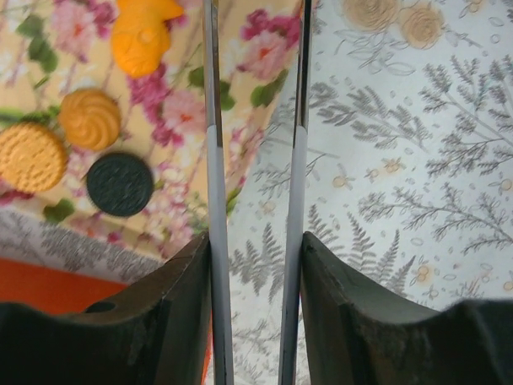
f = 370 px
Input: If the black cookie at <119, 176> were pushed farther away from the gripper in the camera view, which side of the gripper would it end up on, right or left?
Output: left
Input: In a horizontally flipped copy of this photo, is the orange cookie at <29, 154> to the left or right of the black cookie at <119, 176>?
Output: right
Input: To approach the orange cookie at <29, 154>, should a gripper at the image's centre head right or left in the picture?
Output: left
